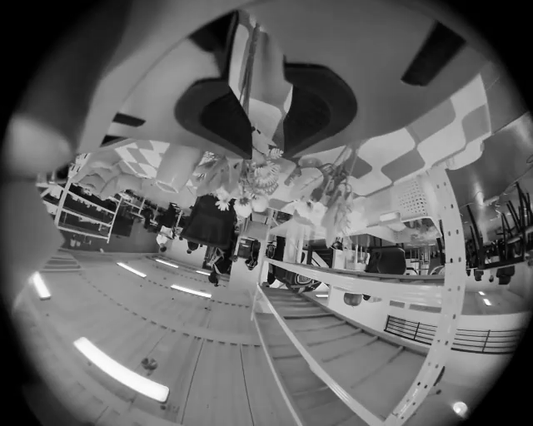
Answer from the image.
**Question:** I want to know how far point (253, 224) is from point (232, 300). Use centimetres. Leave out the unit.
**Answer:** 320.7

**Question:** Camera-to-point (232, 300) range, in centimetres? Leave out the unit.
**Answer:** 381.7

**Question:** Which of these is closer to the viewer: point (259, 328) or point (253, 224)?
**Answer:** point (259, 328)

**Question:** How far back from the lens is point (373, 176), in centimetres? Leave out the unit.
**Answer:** 21.3

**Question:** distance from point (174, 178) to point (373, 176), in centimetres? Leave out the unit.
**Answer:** 35.9

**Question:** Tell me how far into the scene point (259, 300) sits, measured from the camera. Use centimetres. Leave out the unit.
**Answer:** 392.0

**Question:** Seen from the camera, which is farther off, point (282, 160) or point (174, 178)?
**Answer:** point (282, 160)

